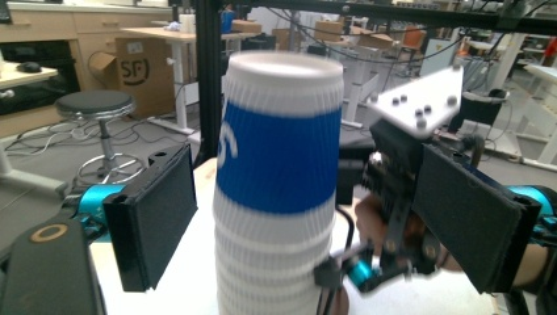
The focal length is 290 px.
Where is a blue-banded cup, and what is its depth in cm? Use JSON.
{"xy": [283, 150], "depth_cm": 14.2}
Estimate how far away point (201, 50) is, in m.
1.234
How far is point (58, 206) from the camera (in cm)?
141.0
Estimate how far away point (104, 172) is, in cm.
153.2
